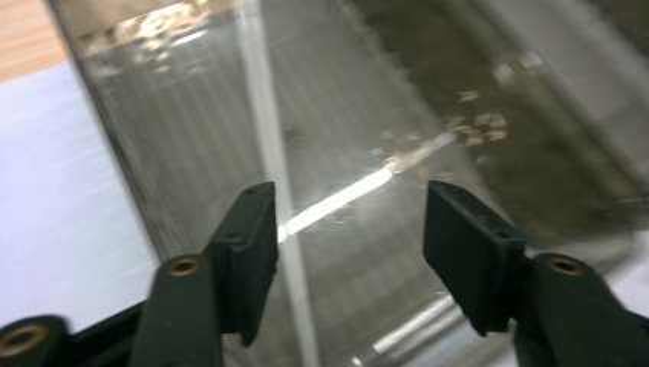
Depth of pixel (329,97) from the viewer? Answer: About 21.4 centimeters.
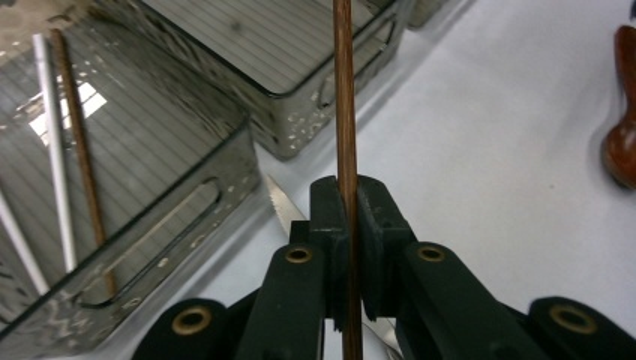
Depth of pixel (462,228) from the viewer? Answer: About 22.5 centimeters.
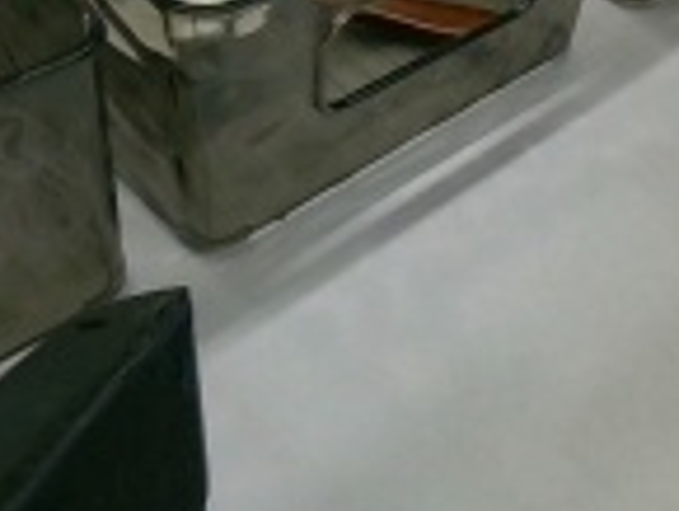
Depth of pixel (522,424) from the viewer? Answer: About 24.0 centimeters.
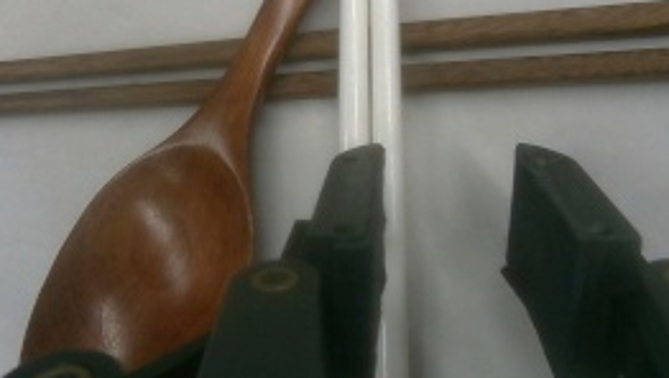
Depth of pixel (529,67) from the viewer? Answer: About 11.8 centimeters.
